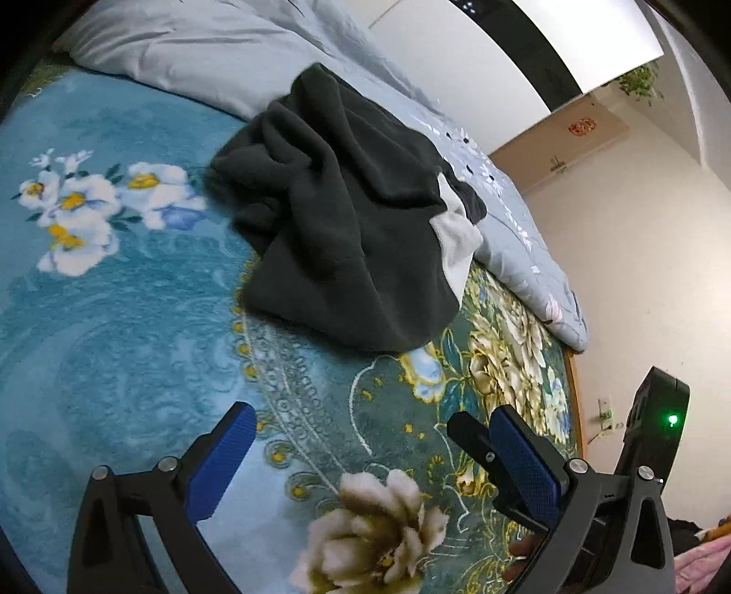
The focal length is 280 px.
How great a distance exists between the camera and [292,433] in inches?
6.93

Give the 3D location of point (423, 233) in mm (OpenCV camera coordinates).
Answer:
(59, -65, 280)

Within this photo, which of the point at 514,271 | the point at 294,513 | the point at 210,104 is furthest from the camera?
the point at 514,271

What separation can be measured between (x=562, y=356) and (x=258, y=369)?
86.2 centimetres

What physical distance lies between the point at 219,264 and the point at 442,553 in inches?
13.39

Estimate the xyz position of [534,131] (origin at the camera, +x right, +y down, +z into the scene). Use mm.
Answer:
(1903, -1945, 2382)

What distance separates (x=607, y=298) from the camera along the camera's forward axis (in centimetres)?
149.2

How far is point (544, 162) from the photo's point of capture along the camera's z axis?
224.4cm

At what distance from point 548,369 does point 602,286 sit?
167.7 cm

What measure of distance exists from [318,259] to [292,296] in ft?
0.107

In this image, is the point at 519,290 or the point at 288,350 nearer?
the point at 288,350

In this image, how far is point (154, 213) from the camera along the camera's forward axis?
0.580ft

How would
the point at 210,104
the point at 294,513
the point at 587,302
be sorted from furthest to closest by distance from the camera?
the point at 587,302 > the point at 210,104 > the point at 294,513

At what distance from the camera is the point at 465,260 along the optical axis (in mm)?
359

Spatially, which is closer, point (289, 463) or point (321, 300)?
point (289, 463)

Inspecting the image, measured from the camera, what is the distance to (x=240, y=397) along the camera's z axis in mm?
165

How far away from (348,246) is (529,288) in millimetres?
510

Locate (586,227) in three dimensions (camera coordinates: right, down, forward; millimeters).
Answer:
(1854, -637, 1788)

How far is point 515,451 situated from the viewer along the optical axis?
0.261 feet

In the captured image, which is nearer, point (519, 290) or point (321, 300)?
point (321, 300)

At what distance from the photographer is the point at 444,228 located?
28.8cm

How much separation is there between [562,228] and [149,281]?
8.799ft

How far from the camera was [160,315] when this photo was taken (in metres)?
0.154
